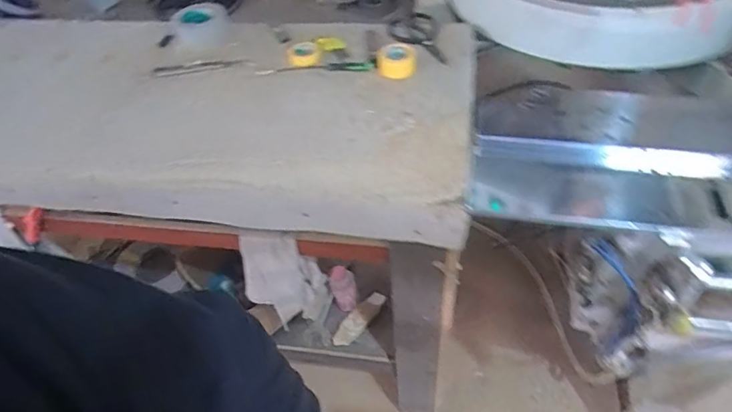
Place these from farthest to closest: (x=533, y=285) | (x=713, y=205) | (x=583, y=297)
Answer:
(x=533, y=285) > (x=583, y=297) > (x=713, y=205)

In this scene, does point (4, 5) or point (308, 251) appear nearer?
point (308, 251)

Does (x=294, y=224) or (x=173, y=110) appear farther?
(x=173, y=110)

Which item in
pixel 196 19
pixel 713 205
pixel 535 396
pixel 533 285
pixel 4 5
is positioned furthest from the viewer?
pixel 4 5

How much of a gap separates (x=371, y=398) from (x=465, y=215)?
0.916 metres

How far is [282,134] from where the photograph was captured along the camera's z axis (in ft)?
2.824

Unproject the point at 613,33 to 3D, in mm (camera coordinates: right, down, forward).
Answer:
(446, -310, 902)

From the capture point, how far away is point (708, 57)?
0.921m

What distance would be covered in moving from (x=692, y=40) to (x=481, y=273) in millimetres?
992

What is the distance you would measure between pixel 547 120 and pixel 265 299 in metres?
0.654

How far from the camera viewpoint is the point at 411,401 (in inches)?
54.76

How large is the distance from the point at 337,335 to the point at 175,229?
0.501 m

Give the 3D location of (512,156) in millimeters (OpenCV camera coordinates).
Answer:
(243, -82, 829)

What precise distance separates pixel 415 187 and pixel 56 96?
810 millimetres

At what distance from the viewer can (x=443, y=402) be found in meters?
1.443

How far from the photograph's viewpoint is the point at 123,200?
0.848 metres

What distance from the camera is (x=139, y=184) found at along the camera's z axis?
83.3cm

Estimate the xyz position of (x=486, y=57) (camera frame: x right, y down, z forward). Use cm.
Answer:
(52.0, -63.8, 215.8)

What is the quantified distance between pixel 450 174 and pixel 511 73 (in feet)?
5.080

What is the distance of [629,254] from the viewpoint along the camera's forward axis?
2.509ft

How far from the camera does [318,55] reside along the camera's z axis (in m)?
1.009

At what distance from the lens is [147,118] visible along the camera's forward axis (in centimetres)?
100.4
